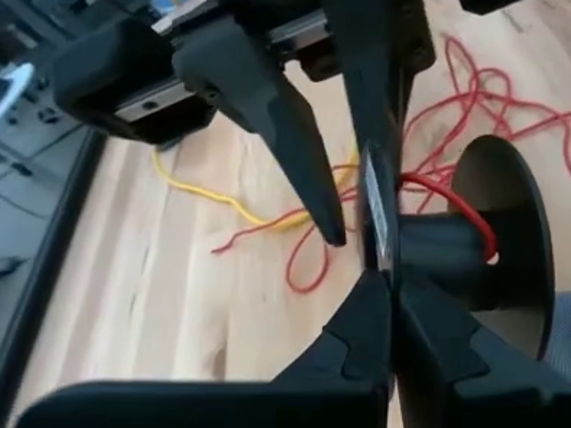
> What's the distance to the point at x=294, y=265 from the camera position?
From the viewpoint of this photo, the point at x=294, y=265 is 30.2 cm away.
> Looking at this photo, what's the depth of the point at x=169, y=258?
The point at x=169, y=258 has a depth from the camera of 39.3 cm.
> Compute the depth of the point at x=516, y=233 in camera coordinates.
In this image, the depth of the point at x=516, y=233 is roughly 11.1 cm.
